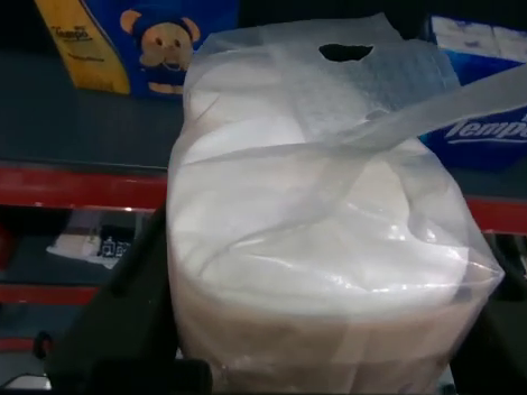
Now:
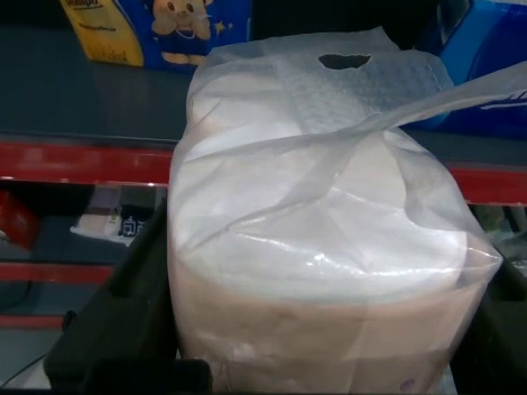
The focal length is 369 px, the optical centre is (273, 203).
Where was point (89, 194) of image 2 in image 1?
[67, 216]
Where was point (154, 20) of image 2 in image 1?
[142, 54]
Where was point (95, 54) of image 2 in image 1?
[83, 82]
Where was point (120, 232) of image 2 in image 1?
[99, 253]
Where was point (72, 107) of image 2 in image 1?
[57, 133]
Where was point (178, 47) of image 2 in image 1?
[164, 78]
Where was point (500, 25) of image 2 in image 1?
[462, 72]
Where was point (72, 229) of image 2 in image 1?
[49, 249]
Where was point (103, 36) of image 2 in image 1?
[91, 66]
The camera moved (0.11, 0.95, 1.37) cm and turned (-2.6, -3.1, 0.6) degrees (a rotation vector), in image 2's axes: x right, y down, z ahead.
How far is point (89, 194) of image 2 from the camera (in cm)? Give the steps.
In image 1: (67, 216)
Lens distortion: small
Corrected for the turn = (67, 216) rotated by (2.6, 3.1, -0.6) degrees = (93, 201)
Parallax in y = 201 - 194 = 7 px, too small to triangulate
Depth ≈ 73.2 cm
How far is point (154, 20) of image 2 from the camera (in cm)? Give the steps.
In image 1: (142, 54)
Lens distortion: small
Corrected for the turn = (142, 54) rotated by (2.6, 3.1, -0.6) degrees = (160, 38)
Parallax in y = 38 - 20 = 18 px
Pixels from centre = 38 - 203 = -165 px
Depth = (focal length * move down - pixels from centre * move ahead) / parallax = (369 * 0.95 - (-165) * 1.37) / 18 = (350.55 - (-226.05)) / 18 = 576.6 / 18 = 32.0 cm
